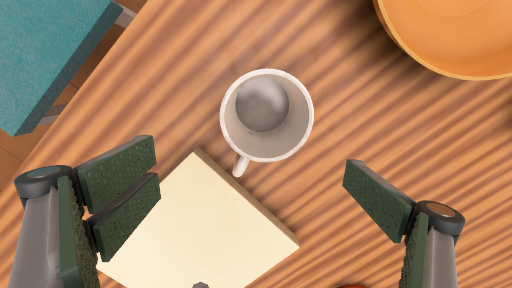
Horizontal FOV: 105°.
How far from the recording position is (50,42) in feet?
1.53

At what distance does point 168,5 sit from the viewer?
8.88 inches

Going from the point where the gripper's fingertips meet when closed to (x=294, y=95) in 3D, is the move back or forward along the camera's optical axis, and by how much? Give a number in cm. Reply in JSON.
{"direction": "forward", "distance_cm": 3.4}

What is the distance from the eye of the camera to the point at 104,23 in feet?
1.56

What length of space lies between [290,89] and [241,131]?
0.07 metres

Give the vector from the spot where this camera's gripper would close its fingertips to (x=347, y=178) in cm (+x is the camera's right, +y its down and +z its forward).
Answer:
(8.2, 0.6, -0.4)

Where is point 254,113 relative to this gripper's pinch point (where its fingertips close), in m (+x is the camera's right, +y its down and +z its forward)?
(0.002, -0.064, 0.085)

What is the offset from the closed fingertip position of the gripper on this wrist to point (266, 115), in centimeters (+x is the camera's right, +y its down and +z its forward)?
(1.7, -6.1, 8.6)

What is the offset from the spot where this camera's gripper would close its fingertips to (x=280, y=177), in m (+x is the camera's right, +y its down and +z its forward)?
(0.040, 0.027, 0.121)

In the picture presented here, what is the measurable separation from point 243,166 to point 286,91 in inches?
4.42

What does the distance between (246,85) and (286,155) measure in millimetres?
115

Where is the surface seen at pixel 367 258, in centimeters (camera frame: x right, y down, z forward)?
(19.6, 20.1, 34.7)

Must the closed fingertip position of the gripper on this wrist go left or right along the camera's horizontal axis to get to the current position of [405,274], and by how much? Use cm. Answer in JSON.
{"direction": "right", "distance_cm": 6.2}

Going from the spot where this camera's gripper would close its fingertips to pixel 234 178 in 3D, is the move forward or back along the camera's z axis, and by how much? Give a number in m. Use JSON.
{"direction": "forward", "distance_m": 0.120}

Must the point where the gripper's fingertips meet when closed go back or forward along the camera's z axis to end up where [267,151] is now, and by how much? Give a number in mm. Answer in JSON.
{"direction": "forward", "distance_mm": 25}

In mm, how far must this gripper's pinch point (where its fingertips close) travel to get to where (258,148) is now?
37

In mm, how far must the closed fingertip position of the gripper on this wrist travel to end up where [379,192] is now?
96

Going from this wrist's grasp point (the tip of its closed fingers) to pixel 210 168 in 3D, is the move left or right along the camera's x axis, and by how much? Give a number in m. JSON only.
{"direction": "left", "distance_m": 0.057}

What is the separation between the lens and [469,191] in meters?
0.31

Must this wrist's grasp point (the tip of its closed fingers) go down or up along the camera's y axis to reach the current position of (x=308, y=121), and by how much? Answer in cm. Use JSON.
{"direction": "up", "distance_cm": 4.3}
